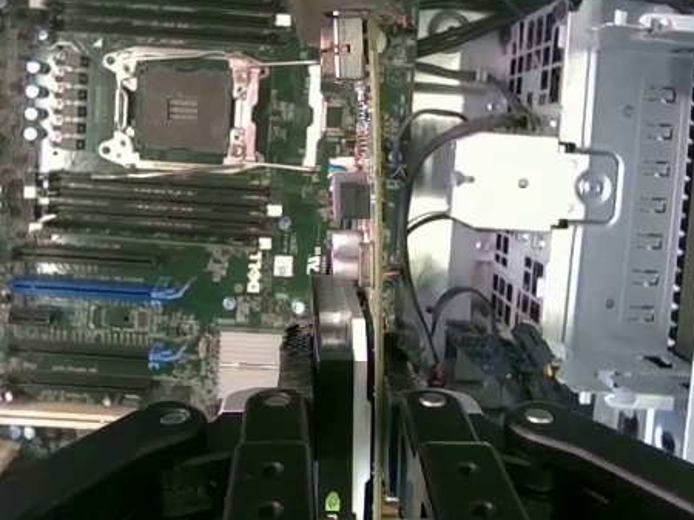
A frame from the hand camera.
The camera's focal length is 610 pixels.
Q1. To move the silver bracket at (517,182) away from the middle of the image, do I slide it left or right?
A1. right

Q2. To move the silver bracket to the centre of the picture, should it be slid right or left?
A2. left

